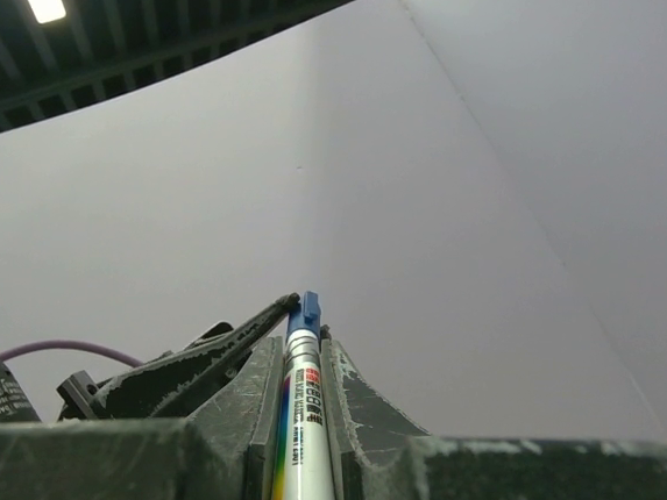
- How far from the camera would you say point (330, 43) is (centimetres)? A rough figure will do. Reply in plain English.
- Approximately 82 cm.
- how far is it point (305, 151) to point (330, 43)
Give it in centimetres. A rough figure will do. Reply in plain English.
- Just about 20 cm.
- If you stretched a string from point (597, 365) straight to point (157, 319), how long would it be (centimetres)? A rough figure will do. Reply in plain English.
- approx 62 cm
